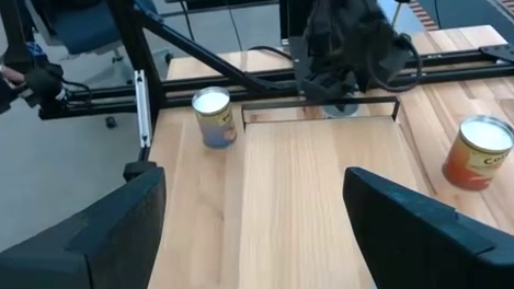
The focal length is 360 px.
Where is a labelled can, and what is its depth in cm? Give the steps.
Position in the image: (486, 139)
Edge pixels: (461, 187), (496, 117)
Size in the image = √((496 - 461)² + (187 - 117)²) = 78 px
Real size ≈ 11.4 cm
Distance from the camera = focal length × real size / size in the image = 360 × 11.4 / 78 = 52.6 cm
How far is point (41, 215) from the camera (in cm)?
163.5
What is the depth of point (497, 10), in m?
2.289
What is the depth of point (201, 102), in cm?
63.3
